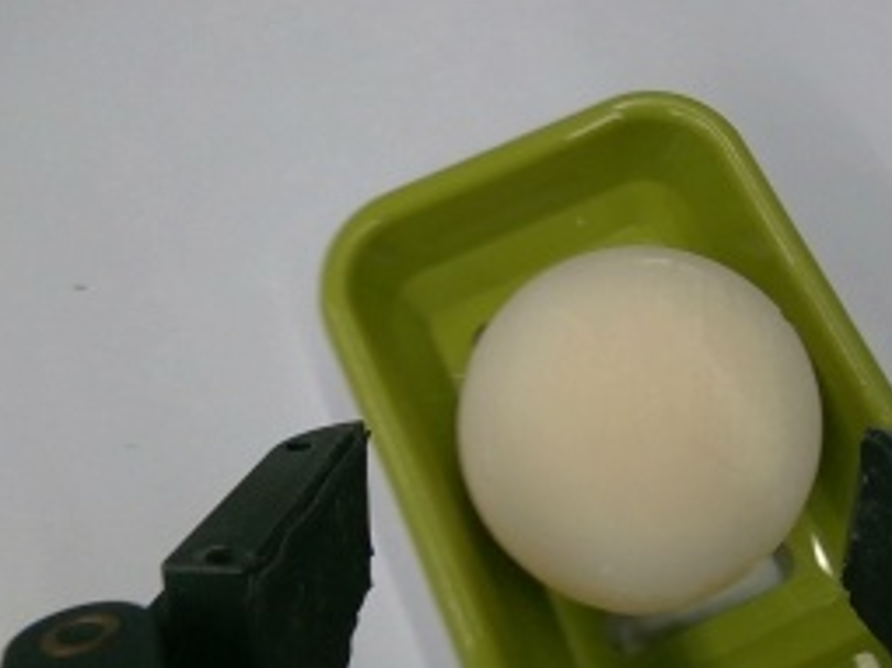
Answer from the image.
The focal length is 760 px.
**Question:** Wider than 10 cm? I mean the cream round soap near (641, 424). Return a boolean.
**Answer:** false

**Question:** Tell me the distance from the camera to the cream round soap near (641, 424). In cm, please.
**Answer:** about 12.7 cm

